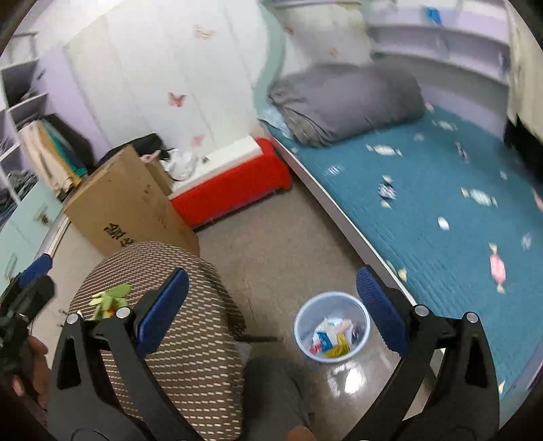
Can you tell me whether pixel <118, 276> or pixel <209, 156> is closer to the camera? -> pixel <118, 276>
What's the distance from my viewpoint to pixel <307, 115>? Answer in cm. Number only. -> 93.0
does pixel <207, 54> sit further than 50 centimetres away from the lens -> Yes.
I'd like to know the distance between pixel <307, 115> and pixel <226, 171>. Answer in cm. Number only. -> 62.9
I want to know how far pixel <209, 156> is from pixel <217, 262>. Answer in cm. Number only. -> 75.4
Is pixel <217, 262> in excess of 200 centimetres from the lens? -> No.
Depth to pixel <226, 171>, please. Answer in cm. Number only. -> 129.6
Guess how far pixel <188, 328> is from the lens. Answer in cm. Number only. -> 25.4
